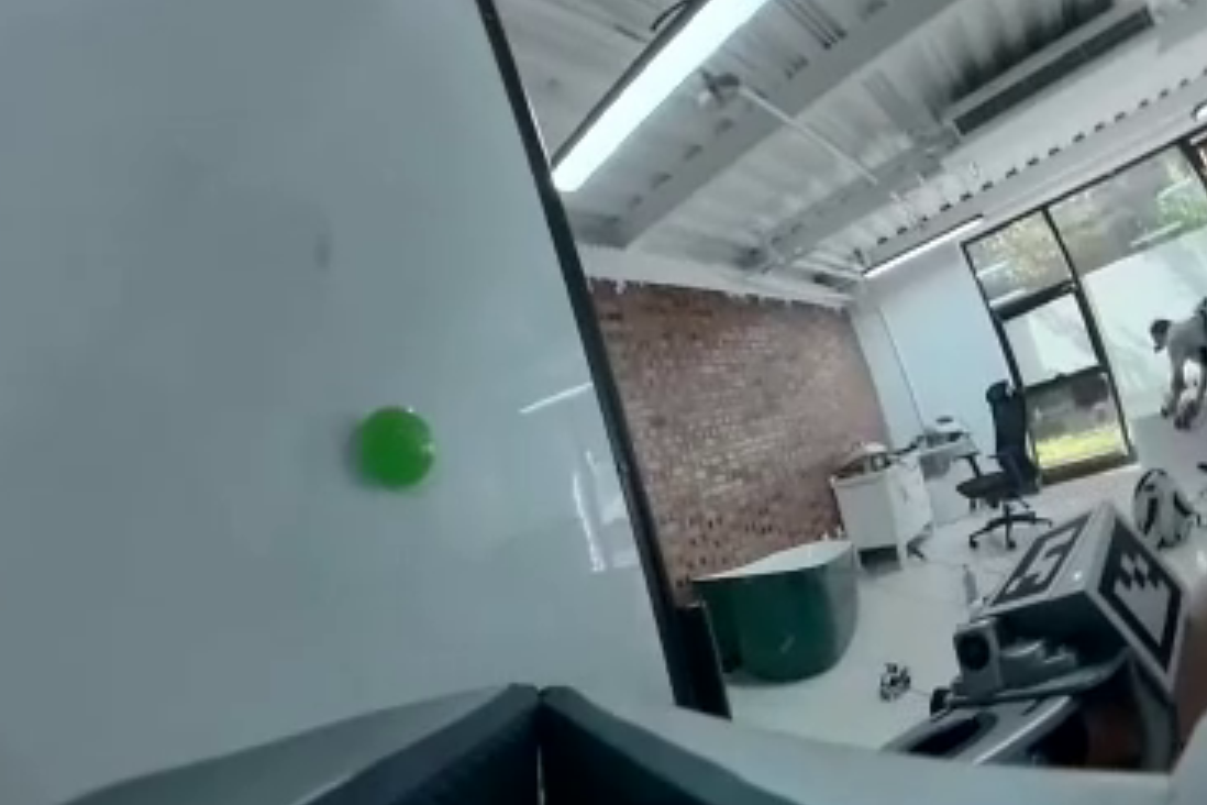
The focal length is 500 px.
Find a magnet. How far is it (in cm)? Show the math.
Pixel: (394, 450)
Edge pixels: (351, 448), (433, 448)
Size in the image = 433 - 351 = 82 px
True size ≈ 3.6 cm
Depth = focal length × true size / size in the image = 500 × 3.6 / 82 = 22.0 cm
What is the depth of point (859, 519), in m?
3.471
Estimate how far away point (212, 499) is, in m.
0.154
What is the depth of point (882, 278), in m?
4.203
